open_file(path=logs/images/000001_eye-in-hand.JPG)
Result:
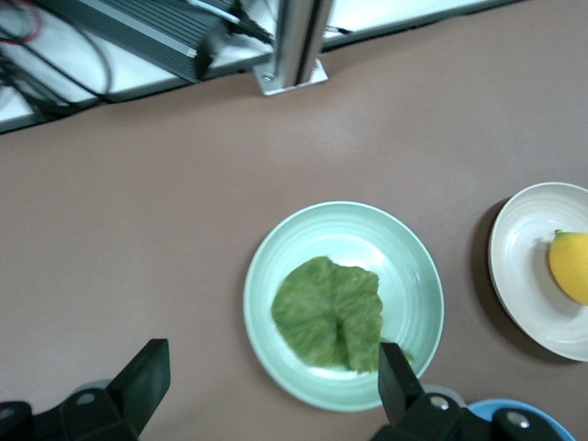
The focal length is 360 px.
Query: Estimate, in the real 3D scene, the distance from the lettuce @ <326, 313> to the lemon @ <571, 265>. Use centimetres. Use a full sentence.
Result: The real-world distance between the lettuce @ <326, 313> and the lemon @ <571, 265> is approximately 27.6 centimeters.
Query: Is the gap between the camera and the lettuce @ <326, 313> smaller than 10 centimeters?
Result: no
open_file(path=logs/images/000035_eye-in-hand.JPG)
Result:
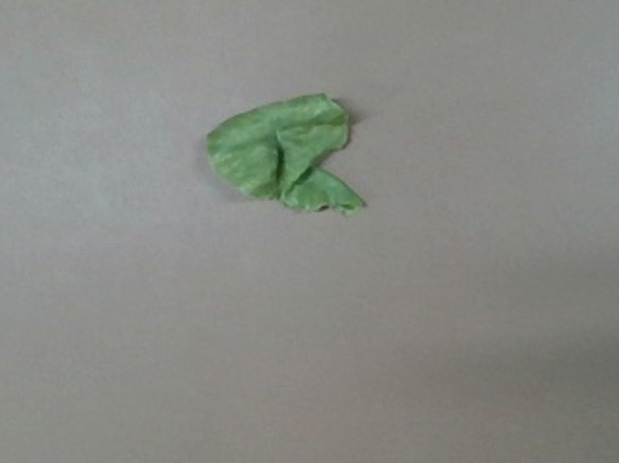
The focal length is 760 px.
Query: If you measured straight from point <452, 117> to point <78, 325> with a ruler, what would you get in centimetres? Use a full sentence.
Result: The distance from point <452, 117> to point <78, 325> is 35.8 centimeters.
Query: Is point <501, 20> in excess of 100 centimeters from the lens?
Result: no
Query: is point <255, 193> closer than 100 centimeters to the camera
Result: yes
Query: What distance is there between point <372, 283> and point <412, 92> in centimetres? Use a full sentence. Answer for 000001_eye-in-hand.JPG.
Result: As the crow flies, point <372, 283> to point <412, 92> is 25.8 centimeters.
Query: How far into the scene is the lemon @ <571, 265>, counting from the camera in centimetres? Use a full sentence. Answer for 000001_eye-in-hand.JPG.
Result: The lemon @ <571, 265> is at a depth of 38.3 centimeters.
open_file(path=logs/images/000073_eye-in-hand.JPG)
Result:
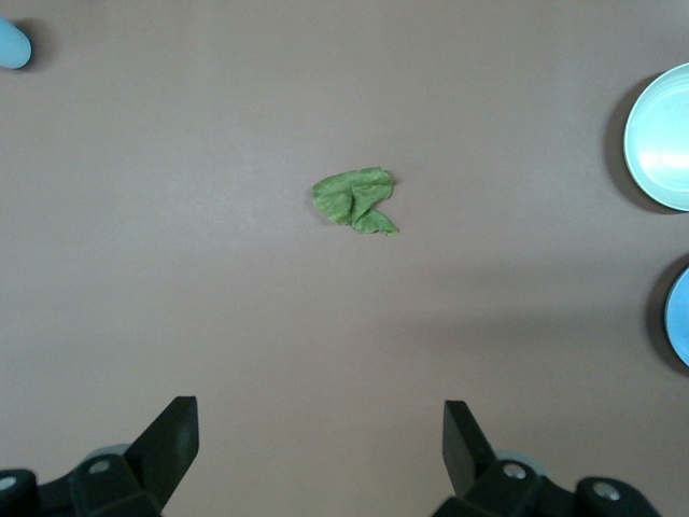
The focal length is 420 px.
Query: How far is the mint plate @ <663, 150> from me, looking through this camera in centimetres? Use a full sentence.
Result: Measured from the camera, the mint plate @ <663, 150> is 57.7 centimeters away.
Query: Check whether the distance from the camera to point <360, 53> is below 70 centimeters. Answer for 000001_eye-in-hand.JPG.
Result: yes
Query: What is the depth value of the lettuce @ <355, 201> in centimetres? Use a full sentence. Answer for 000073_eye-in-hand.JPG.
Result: The distance from the camera to the lettuce @ <355, 201> comes out to 60.3 centimeters.
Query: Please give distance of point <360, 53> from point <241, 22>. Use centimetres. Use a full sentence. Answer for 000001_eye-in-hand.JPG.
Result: The real-world distance between point <360, 53> and point <241, 22> is approximately 16.0 centimeters.
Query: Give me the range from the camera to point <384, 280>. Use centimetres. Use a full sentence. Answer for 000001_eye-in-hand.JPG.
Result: Point <384, 280> is at a depth of 37.7 centimeters.
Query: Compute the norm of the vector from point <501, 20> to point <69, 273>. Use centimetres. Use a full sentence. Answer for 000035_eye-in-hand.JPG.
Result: The Euclidean distance from point <501, 20> to point <69, 273> measures 41.4 centimeters.
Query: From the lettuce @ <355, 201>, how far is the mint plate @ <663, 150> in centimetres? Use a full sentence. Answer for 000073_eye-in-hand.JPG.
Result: The actual distance between the lettuce @ <355, 201> and the mint plate @ <663, 150> is close to 43.5 centimeters.
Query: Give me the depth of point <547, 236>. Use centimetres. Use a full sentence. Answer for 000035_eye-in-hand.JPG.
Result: From the lens, point <547, 236> is about 61.5 centimeters away.
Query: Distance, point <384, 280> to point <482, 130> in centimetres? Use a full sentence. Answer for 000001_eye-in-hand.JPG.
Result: Point <482, 130> lies at a distance from point <384, 280> of about 24.4 centimeters.
